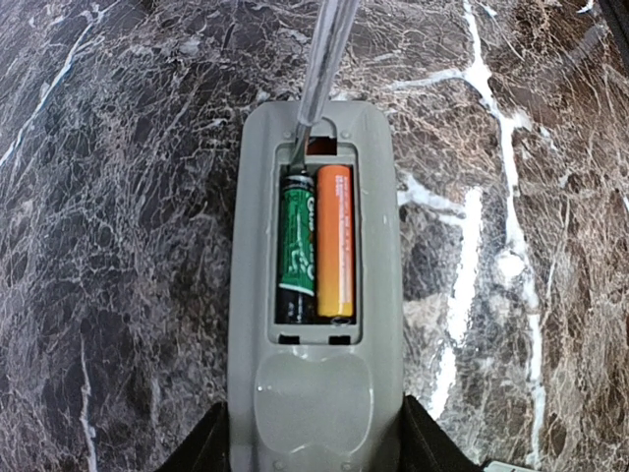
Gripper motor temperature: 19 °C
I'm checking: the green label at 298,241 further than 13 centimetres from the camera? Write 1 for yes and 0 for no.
0
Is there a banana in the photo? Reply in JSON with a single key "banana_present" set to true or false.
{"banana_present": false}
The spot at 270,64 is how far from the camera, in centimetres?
About 13.0 centimetres.
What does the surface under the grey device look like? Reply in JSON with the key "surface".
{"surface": "dark marble-patterned surface with white veins"}
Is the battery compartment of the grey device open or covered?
The battery compartment is open.
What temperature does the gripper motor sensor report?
The gripper motor temperature is 19 °C.
